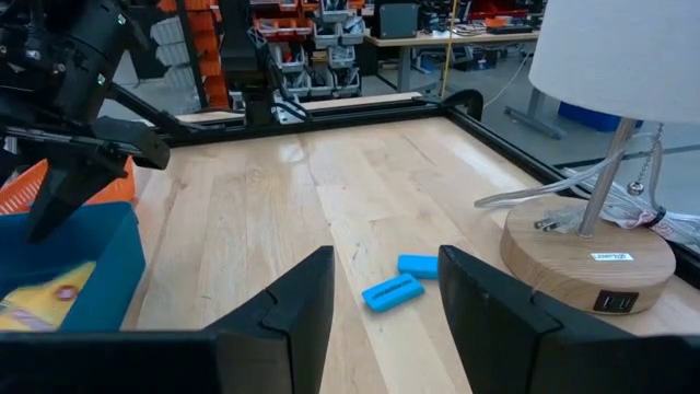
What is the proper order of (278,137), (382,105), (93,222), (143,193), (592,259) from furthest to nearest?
(382,105) > (278,137) > (143,193) > (93,222) > (592,259)

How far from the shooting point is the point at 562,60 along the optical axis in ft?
0.790

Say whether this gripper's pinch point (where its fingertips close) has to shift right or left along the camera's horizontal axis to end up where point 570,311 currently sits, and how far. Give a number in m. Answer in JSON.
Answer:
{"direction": "right", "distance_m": 0.030}

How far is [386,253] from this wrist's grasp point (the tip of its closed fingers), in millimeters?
267

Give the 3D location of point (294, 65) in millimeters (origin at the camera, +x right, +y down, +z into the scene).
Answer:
(-358, -842, 2221)

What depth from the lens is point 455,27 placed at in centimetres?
245.5

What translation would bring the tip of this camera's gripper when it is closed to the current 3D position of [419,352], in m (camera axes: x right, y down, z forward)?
(0.042, 0.100, 0.163)

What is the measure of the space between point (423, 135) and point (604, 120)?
9.480ft

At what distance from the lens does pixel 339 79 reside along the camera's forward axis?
2324 millimetres

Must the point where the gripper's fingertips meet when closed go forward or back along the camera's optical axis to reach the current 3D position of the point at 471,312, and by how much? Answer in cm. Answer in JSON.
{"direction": "back", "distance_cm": 2.7}

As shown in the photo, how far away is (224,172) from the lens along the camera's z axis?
0.537m

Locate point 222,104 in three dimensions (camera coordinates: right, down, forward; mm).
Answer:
(-925, -678, 2529)

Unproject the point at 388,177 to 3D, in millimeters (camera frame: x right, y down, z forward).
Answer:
(53, -31, 510)

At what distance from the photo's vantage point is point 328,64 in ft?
7.398

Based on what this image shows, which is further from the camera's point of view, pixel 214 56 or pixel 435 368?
pixel 214 56

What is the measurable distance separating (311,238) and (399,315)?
14.0cm

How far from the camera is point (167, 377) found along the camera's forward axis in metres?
0.036

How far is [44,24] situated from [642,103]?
0.407m

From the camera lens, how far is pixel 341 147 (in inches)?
23.92

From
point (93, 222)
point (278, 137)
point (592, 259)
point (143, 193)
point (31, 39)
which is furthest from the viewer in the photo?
point (278, 137)

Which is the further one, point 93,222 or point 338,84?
point 338,84

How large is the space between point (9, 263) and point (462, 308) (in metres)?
0.451

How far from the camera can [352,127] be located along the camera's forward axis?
68.2 cm

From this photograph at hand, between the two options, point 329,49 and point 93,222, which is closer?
point 93,222

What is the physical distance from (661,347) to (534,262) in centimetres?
30.6

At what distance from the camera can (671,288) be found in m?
0.320

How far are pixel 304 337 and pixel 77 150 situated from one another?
26.5 centimetres
